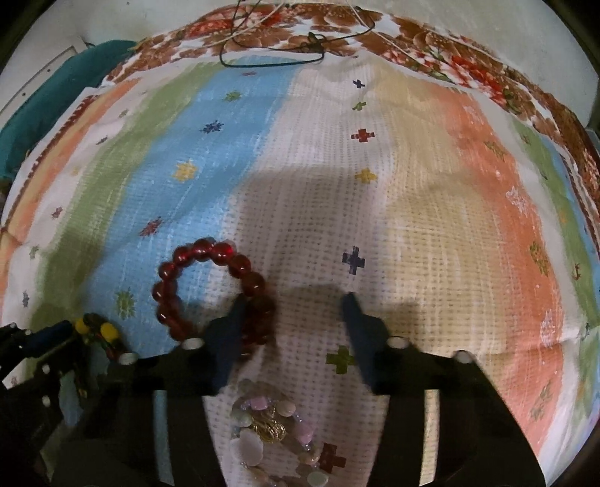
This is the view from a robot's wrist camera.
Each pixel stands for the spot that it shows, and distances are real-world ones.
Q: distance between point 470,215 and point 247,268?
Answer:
distance from point 470,215 to point 247,268 is roughly 16.8 centimetres
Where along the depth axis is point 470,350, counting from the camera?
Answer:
Point 470,350 sits 10.0 centimetres from the camera.
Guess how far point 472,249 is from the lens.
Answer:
The photo places point 472,249 at a depth of 13.0 centimetres.
